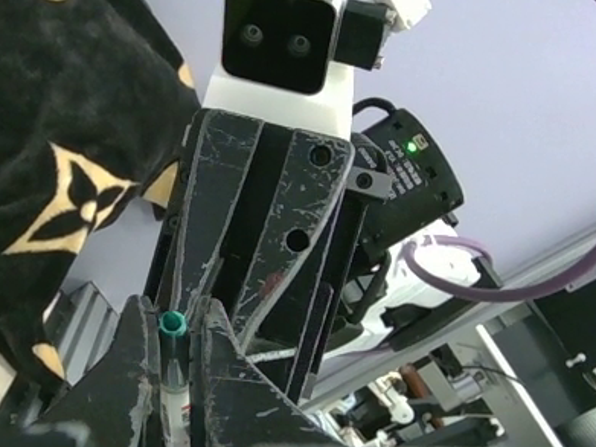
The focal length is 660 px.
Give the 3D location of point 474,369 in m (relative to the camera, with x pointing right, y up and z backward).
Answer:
(0.271, -0.231, -1.102)

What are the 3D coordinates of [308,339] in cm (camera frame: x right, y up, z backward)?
(0.3, -4.2, -24.3)

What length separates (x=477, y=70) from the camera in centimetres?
81.0

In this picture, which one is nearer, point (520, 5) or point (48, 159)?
point (48, 159)

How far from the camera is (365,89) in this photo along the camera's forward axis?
807mm

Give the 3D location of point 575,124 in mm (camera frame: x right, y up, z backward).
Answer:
(319, 117, -843)

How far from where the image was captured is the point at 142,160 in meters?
0.649

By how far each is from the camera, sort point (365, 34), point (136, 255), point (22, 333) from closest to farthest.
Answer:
point (365, 34) → point (22, 333) → point (136, 255)

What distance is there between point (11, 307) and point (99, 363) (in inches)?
20.96

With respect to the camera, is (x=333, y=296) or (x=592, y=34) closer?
(x=333, y=296)

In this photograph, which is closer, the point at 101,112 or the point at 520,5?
the point at 101,112

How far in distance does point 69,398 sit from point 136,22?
640mm

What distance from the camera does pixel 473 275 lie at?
0.556 metres

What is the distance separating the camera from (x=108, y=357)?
0.104 m

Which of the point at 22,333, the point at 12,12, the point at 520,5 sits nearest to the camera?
the point at 12,12

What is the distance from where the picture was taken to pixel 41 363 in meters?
0.601

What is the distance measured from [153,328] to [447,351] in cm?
102.9

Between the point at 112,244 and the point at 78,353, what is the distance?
0.171 meters

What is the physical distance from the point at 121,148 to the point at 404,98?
362 millimetres

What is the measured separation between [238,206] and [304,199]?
0.88 inches

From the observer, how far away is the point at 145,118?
2.106ft

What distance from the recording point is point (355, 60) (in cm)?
25.3

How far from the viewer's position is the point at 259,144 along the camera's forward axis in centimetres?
23.6
